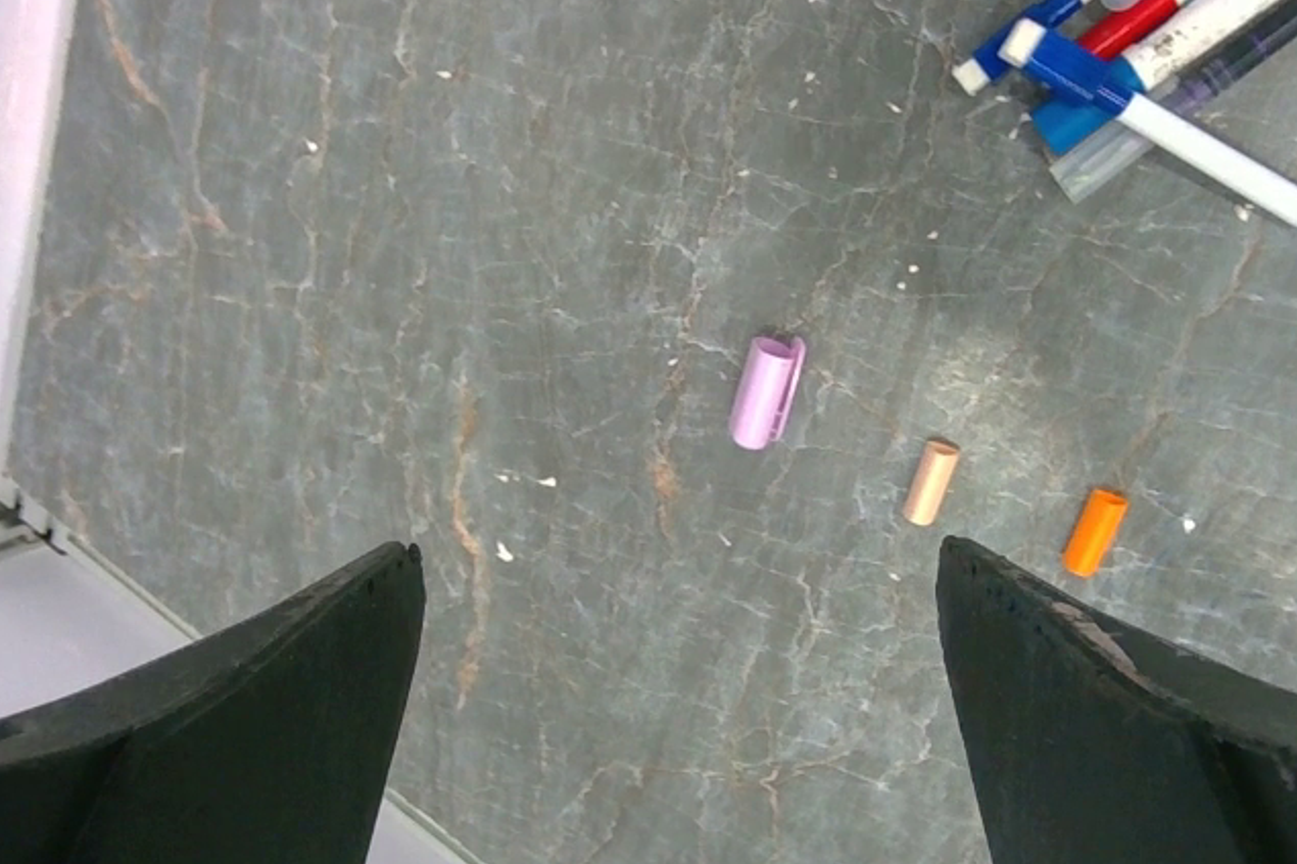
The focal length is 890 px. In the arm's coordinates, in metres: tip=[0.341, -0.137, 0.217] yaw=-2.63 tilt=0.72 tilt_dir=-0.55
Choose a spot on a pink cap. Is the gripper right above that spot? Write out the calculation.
Pink cap: at (773, 360)
Where the gripper would land: (895, 355)
Gap right in the picture ≈ -0.040 m
Gap up in the picture ≈ 0.000 m
Picture right, in the arm's axes = (cos(yaw), sin(yaw)) = (cos(-2.63), sin(-2.63)) = (-0.872, -0.490)
Picture up, in the arm's axes = (-sin(yaw), cos(yaw)) = (0.490, -0.872)
Move = gap right · picture right + gap up · picture up = -0.040 · (-0.872, -0.490) + 0.000 · (0.490, -0.872) = (0.035, 0.020) m
New position = tip + move = (0.341, -0.137) + (0.035, 0.020) = (0.376, -0.117) m
Distance to move = √(0.035² + 0.020²) = 0.040 m
Lined up (within 0.02 m)? 0.040 ≥ 0.02, so no
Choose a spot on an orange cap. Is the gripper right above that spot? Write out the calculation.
Orange cap: at (1103, 511)
Where the gripper would land: (895, 355)
Gap right in the picture ≈ 0.076 m
Gap up in the picture ≈ -0.050 m
Picture right, in the arm's axes = (cos(yaw), sin(yaw)) = (cos(-2.63), sin(-2.63)) = (-0.872, -0.490)
Picture up, in the arm's axes = (-sin(yaw), cos(yaw)) = (0.490, -0.872)
Move = gap right · picture right + gap up · picture up = 0.076 · (-0.872, -0.490) + (-0.050) · (0.490, -0.872) = (-0.091, 0.006) m
New position = tip + move = (0.341, -0.137) + (-0.091, 0.006) = (0.250, -0.131) m
Distance to move = √((-0.091)² + 0.006²) = 0.091 m
Lined up (within 0.02 m)? 0.091 ≥ 0.02, so no
